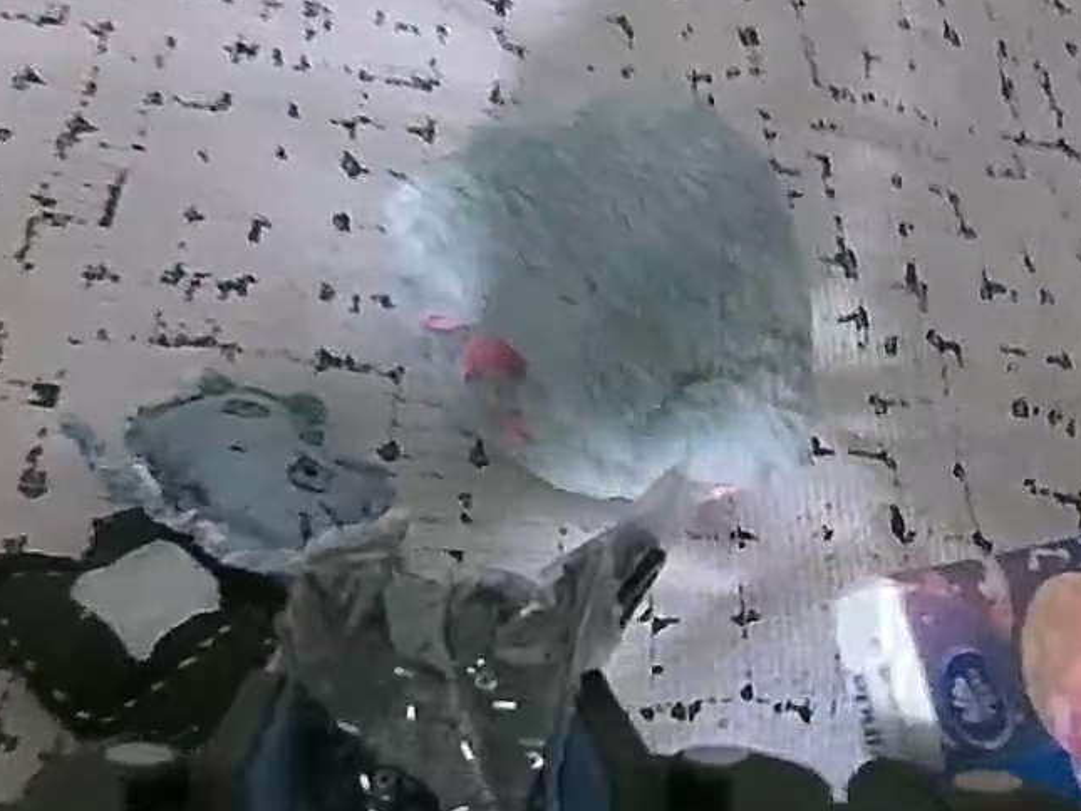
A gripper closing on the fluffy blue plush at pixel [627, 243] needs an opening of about 7.1cm.
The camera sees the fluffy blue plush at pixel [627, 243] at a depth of 24.1cm.
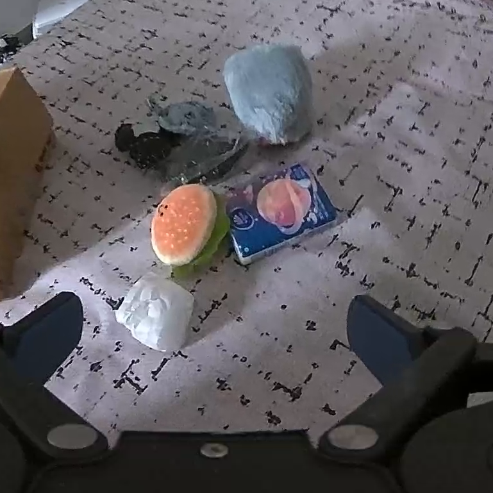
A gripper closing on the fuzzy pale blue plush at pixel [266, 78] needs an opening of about 6.7cm.
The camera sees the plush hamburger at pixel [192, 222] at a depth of 31.6cm.
